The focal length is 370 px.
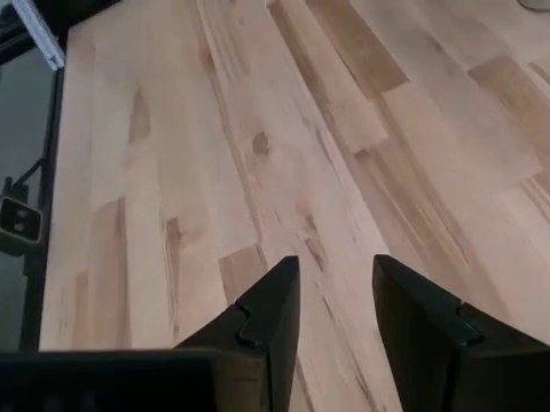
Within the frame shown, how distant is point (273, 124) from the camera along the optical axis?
375 mm

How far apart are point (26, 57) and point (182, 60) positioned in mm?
356

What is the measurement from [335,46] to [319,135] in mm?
121

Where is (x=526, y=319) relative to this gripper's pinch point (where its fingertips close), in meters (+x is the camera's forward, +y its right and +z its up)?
(0.108, 0.136, -0.052)

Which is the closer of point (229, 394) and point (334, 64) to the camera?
point (229, 394)

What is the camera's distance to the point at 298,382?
0.25 metres

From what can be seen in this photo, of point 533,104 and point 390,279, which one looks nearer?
point 390,279

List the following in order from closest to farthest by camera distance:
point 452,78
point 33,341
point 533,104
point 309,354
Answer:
point 309,354, point 533,104, point 452,78, point 33,341

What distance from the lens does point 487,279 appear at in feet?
0.77

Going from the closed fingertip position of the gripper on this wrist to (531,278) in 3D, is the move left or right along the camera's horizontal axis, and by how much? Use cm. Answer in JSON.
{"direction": "right", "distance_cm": 14.5}

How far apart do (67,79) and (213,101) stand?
0.29 meters

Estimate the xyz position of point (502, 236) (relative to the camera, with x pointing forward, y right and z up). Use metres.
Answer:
(0.244, 0.157, -0.021)

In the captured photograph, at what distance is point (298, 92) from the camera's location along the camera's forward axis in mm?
384

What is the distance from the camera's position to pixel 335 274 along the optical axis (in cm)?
27.7

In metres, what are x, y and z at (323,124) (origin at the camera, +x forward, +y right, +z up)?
(0.351, 0.047, 0.078)

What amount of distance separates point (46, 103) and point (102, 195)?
0.806 feet

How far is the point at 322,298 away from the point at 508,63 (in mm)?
258

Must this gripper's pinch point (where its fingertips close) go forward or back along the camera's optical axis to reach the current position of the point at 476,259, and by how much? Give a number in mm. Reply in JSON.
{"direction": "forward", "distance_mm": 136}

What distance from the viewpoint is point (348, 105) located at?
1.148 ft

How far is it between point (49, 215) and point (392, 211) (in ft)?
1.23

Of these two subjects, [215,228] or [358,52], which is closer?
[215,228]

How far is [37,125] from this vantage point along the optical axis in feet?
1.78

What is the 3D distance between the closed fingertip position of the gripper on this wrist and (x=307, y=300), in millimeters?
176

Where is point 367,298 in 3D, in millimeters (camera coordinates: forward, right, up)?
(260, 66, -66)

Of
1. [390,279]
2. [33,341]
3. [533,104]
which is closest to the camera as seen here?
[390,279]

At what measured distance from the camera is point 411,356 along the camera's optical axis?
0.07 m

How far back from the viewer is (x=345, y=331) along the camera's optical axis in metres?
0.26
